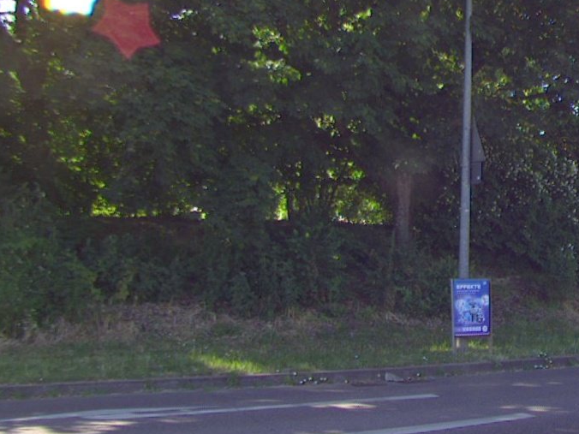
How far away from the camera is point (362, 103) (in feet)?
44.9

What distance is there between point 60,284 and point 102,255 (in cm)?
103

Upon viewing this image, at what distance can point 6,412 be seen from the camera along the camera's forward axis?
9.44 m

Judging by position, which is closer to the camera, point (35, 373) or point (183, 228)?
point (35, 373)

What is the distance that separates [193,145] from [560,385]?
637cm

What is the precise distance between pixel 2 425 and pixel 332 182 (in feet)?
43.4

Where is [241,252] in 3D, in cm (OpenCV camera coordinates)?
(-78, 60, 1533)

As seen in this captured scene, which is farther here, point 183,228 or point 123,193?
point 183,228

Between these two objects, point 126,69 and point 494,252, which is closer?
point 126,69

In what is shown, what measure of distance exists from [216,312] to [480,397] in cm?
592

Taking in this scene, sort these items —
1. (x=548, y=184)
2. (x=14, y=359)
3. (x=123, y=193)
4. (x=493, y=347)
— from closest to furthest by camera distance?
(x=14, y=359)
(x=493, y=347)
(x=123, y=193)
(x=548, y=184)

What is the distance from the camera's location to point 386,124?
15561 mm

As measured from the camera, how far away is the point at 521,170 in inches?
769

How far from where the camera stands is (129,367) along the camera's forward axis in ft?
37.5

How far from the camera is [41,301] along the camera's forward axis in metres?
13.5

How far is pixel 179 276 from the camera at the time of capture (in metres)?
15.1

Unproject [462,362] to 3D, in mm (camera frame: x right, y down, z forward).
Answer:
(2510, 2053, 12230)

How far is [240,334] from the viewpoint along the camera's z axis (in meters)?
13.9

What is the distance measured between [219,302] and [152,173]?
2.34 m

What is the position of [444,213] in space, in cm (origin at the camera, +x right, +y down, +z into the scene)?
(342, -9, 1861)

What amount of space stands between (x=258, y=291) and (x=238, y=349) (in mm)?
2400

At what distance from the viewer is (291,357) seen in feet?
39.6

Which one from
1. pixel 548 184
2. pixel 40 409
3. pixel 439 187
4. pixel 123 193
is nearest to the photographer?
pixel 40 409
